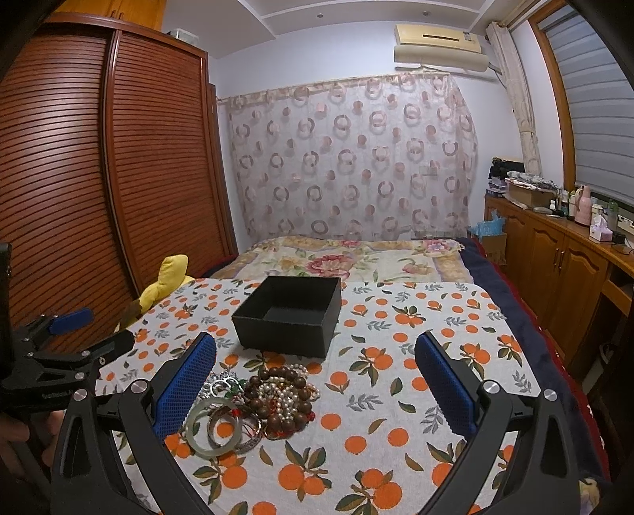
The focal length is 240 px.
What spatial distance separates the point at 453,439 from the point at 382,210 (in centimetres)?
212.0

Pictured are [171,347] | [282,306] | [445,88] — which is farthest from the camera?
[445,88]

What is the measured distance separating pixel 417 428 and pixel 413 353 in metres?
0.114

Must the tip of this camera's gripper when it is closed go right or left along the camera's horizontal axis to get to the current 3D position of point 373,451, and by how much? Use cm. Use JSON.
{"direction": "right", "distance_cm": 5.3}

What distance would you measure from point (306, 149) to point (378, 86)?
2.947 feet

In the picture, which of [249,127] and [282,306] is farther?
[249,127]

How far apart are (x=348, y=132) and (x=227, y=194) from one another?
4.265 feet

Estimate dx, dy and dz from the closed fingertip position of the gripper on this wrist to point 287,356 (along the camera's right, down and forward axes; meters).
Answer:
(-0.039, 0.084, 0.186)

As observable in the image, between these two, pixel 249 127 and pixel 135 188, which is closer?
pixel 135 188

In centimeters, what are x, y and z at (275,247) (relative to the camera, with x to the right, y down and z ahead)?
(-25.3, -12.7, 150.7)

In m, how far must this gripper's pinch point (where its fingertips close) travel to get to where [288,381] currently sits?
0.152

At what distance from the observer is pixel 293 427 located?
0.666ft

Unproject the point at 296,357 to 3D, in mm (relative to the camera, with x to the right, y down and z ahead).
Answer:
(-26, 121, 314)

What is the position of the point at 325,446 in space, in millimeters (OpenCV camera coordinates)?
(9, 172, 189)

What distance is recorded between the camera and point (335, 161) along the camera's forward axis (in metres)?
2.032

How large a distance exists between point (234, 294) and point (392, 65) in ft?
7.564

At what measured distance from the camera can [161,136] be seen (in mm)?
862

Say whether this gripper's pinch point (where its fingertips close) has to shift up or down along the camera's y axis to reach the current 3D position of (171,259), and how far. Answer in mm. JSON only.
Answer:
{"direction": "up", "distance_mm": 62}

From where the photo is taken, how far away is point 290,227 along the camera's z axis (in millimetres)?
2364

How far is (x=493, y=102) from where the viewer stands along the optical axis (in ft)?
4.597

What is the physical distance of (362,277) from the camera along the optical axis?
44.29 inches

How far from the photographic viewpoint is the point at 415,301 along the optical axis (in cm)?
40.1

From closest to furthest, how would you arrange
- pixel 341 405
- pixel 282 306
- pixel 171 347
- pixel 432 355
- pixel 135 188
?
1. pixel 432 355
2. pixel 341 405
3. pixel 171 347
4. pixel 282 306
5. pixel 135 188

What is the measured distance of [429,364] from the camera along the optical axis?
0.303ft

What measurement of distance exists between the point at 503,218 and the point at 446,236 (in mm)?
605

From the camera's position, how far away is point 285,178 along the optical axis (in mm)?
2183

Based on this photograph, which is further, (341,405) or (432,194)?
(432,194)
